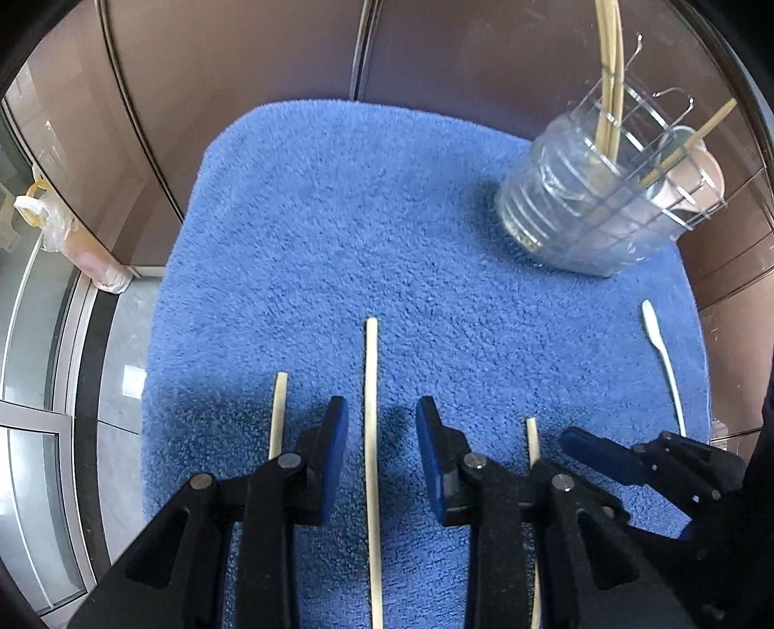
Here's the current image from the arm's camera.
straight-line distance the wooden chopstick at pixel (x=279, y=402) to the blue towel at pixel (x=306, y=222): 0.10 m
